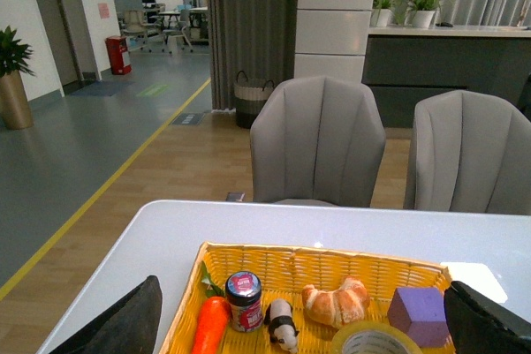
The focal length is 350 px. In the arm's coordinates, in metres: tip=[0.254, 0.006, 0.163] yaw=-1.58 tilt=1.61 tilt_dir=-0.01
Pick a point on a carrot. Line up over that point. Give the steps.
Carrot: pixel (213, 318)
Going straight down, the gripper lands: below the picture
Error right in the picture ≈ -0.071 m
Error up in the picture ≈ 0.270 m
Picture right, in the arm's axes = (cos(yaw), sin(yaw)) = (cos(-1.58), sin(-1.58)) = (-0.009, -1.000)
Picture up, in the arm's axes = (-sin(yaw), cos(yaw)) = (1.000, -0.009)
Move = error right × picture right + error up × picture up = -0.071 × (-0.009, -1.000) + 0.270 × (1.000, -0.009) = (0.271, 0.069) m
New position = tip + move = (0.254, 0.006) + (0.271, 0.069) = (0.525, 0.075) m
Distance to move = √(0.271² + 0.069²) = 0.280 m
Lined up before moving (within 0.02 m)? 0.280 ≥ 0.02, so no
